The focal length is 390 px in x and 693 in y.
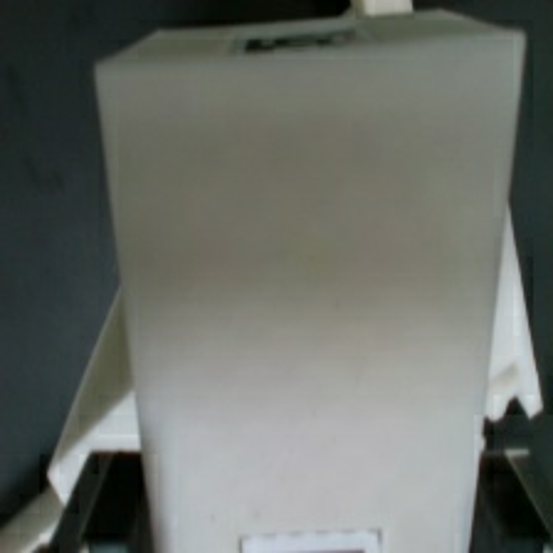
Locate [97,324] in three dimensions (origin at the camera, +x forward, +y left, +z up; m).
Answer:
(0.240, 0.112, -0.018)

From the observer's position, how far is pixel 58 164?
0.704 feet

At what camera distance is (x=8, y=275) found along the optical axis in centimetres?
22.8

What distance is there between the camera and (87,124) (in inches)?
8.29

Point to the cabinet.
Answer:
[297,275]

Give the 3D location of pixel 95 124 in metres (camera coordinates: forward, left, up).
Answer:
(0.211, 0.100, 0.045)

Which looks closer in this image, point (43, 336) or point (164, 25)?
point (164, 25)

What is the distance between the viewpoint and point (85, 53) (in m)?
0.20

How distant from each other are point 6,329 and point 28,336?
0.51 inches

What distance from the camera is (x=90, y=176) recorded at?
21.7 centimetres

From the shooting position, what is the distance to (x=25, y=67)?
0.661 ft

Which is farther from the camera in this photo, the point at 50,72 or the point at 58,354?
the point at 58,354

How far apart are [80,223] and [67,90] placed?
0.04m

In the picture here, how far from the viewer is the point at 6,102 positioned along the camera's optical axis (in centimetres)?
20.5

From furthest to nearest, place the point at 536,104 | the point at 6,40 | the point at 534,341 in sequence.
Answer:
the point at 534,341 → the point at 536,104 → the point at 6,40

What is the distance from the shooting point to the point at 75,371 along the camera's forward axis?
0.807 feet

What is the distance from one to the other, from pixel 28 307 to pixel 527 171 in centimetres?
30.4
